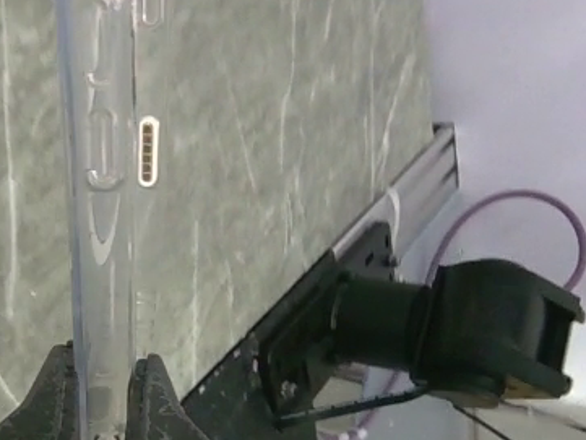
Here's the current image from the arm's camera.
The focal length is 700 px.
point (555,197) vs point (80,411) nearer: Point (80,411)
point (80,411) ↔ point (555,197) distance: 67.8 centimeters
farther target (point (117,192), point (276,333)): Point (276,333)
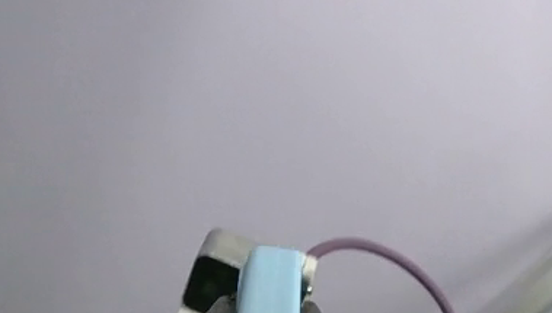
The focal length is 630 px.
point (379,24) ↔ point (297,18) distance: 10.4 centimeters
